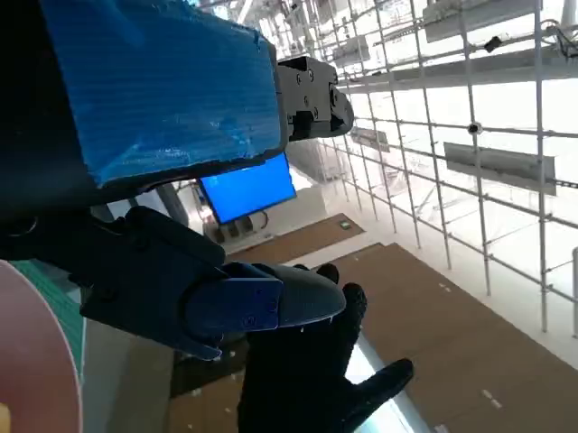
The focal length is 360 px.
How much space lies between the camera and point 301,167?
5703 mm

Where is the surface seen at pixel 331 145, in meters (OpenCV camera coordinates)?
(0.689, -1.146, 5.551)

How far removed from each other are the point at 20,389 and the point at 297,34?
17.591 ft

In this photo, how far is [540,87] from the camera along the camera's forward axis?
7.423ft

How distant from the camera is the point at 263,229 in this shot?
533.0 centimetres

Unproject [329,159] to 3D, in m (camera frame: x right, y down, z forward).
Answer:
(0.653, -0.942, 5.608)

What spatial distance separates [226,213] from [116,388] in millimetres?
1412

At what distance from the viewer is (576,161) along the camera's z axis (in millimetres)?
2249

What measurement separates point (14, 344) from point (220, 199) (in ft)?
3.799

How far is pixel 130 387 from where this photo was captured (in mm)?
2221

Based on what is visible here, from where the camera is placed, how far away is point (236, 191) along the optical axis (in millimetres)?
1437

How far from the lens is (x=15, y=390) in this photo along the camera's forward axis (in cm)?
28.7

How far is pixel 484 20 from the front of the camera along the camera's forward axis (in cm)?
240.6

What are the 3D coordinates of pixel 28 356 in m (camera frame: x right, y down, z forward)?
(-0.218, 0.116, 0.294)

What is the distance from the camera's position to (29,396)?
28.7cm
